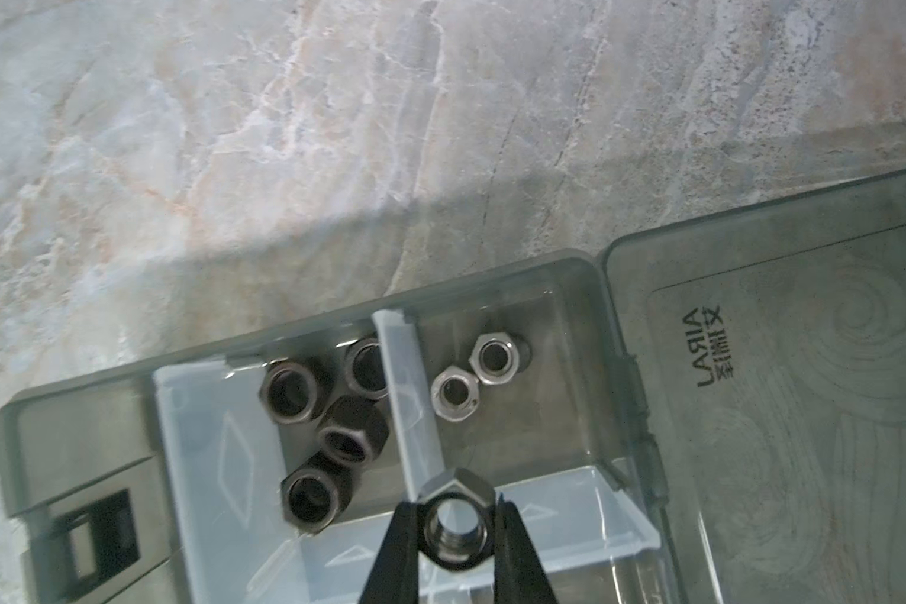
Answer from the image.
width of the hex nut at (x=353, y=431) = 2.5 centimetres.
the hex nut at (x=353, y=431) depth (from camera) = 14.4 centimetres.
